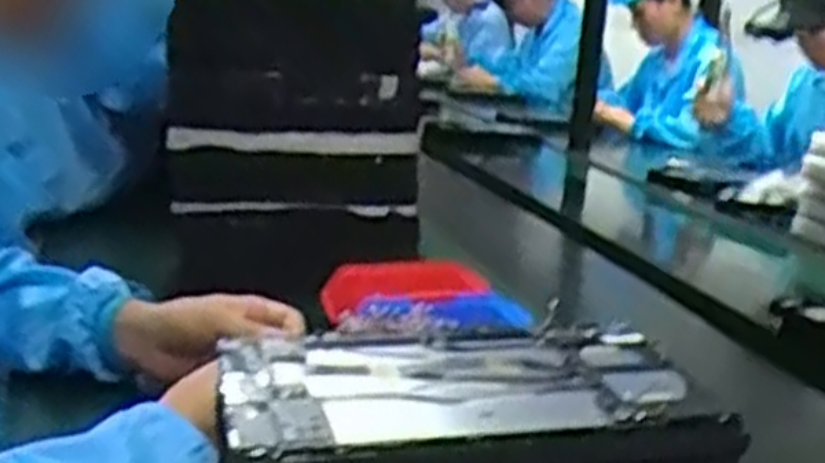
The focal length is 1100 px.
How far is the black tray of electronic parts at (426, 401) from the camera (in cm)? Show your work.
Edge pixels: (219, 410), (686, 378)
Real size ≈ 24.2 cm
Size in the image = √((686 - 219)² + (410 - 378)²) = 468 px
Distance from the camera = focal length · real size / size in the image = 1100 · 24.2 / 468 = 56.9 cm
